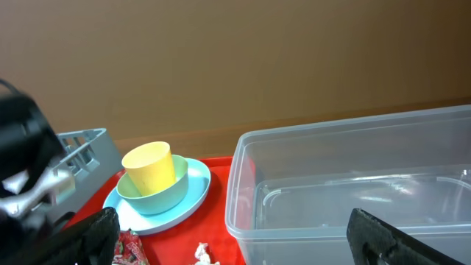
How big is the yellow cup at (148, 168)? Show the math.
Actual size: about 6.5 cm
Opposite edges: (129, 176), (172, 159)
Size in pixels = sqrt((172 - 129)^2 + (176 - 159)^2) = 46 px
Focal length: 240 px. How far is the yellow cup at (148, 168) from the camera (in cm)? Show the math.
Depth = focal length * actual size / size in pixels = 240 * 6.5 / 46 = 33.9 cm
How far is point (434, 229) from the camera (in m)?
0.167
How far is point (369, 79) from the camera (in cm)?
54.6
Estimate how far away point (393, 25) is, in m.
0.491
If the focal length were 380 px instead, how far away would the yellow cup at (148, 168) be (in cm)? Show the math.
Depth = focal length * actual size / size in pixels = 380 * 6.5 / 46 = 53.7 cm
